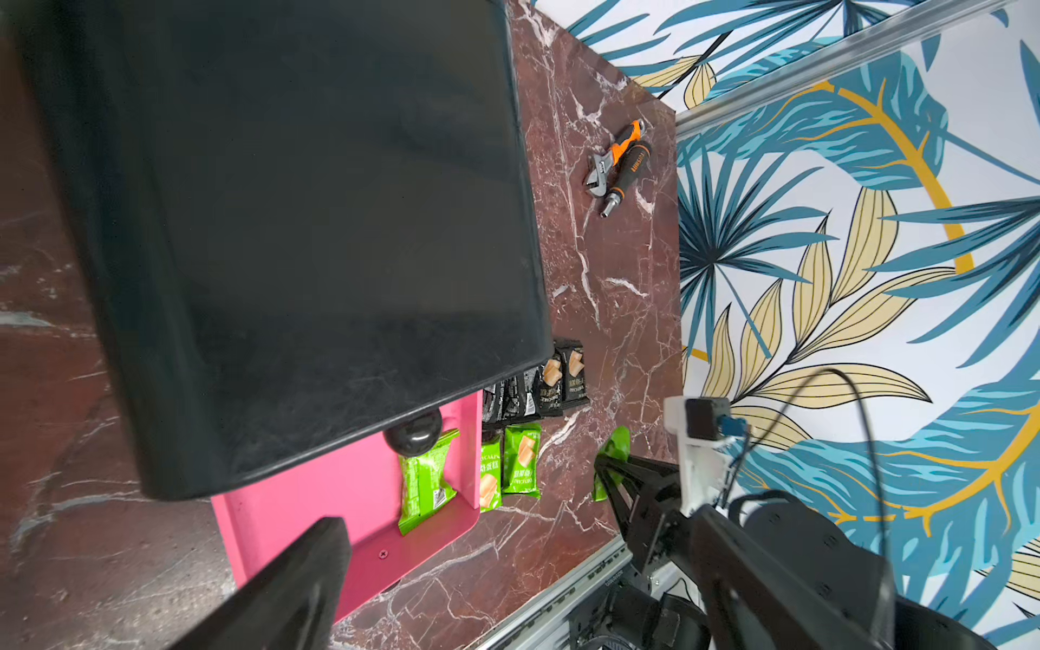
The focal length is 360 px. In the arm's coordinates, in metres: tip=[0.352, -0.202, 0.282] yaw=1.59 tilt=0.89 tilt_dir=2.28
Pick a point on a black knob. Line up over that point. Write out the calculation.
Black knob: pixel (413, 436)
Spot straight below the gripper: (386, 458)
Offset right in the picture: about 0.023 m
Offset up in the picture: about 0.001 m
Picture right, in the arm's axes = (cos(yaw), sin(yaw)) = (cos(1.59), sin(1.59)) = (-0.019, 1.000)
Picture up, in the arm's axes = (-sin(yaw), cos(yaw)) = (-1.000, -0.019)
Move = offset right * picture right + offset up * picture up = 0.023 * (-0.019, 1.000) + 0.001 * (-1.000, -0.019) = (-0.001, 0.023) m
Target = tip + move = (0.352, -0.202) + (-0.001, 0.023) = (0.351, -0.179) m
Distance to move = sqrt((-0.001)^2 + 0.023^2) = 0.023 m
Already lined up (within 0.02 m)? 0.023 >= 0.02, so no
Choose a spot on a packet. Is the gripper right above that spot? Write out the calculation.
Packet: pixel (521, 434)
Spot straight below the gripper: (386, 458)
Offset right in the picture: about 0.232 m
Offset up in the picture: about -0.055 m, after correcting for the viewing angle (in raw pixels, the point is above the landing spot)
Picture right, in the arm's axes = (cos(yaw), sin(yaw)) = (cos(1.59), sin(1.59)) = (-0.019, 1.000)
Picture up, in the arm's axes = (-sin(yaw), cos(yaw)) = (-1.000, -0.019)
Move = offset right * picture right + offset up * picture up = 0.232 * (-0.019, 1.000) + (-0.055) * (-1.000, -0.019) = (0.051, 0.233) m
Target = tip + move = (0.352, -0.202) + (0.051, 0.233) = (0.403, 0.031) m
Distance to move = sqrt(0.051^2 + 0.233^2) = 0.239 m
Lined up (within 0.02 m)? 0.239 >= 0.02, so no
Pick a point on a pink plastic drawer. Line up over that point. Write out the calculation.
Pink plastic drawer: pixel (348, 483)
Spot straight below the gripper: (386, 458)
Offset right in the picture: about 0.038 m, after correcting for the viewing angle (in raw pixels, the point is left of the landing spot)
Offset up in the picture: about -0.060 m
Picture right, in the arm's axes = (cos(yaw), sin(yaw)) = (cos(1.59), sin(1.59)) = (-0.019, 1.000)
Picture up, in the arm's axes = (-sin(yaw), cos(yaw)) = (-1.000, -0.019)
Move = offset right * picture right + offset up * picture up = 0.038 * (-0.019, 1.000) + (-0.060) * (-1.000, -0.019) = (0.059, 0.039) m
Target = tip + move = (0.352, -0.202) + (0.059, 0.039) = (0.411, -0.163) m
Distance to move = sqrt(0.059^2 + 0.039^2) = 0.071 m
Already lined up (within 0.02 m)? 0.071 >= 0.02, so no
